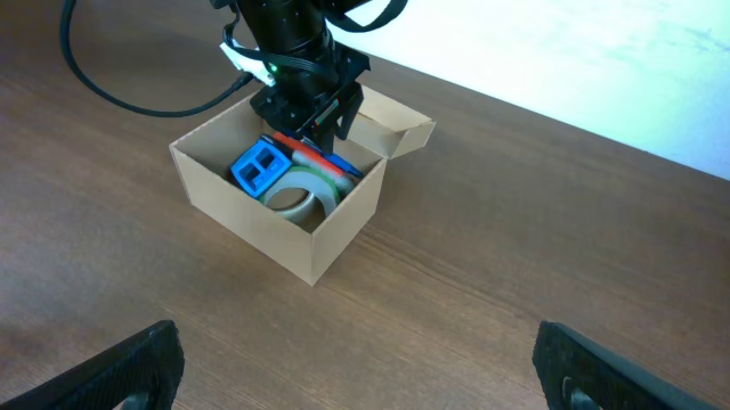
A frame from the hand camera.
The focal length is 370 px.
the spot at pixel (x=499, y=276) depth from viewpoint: 0.451m
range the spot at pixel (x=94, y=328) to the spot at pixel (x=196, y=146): 0.211m
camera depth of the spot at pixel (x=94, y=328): 0.361m
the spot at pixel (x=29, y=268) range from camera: 0.391m
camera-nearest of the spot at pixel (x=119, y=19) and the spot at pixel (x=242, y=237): The spot at pixel (x=242, y=237)
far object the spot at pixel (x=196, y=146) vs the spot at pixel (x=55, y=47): The spot at pixel (x=55, y=47)
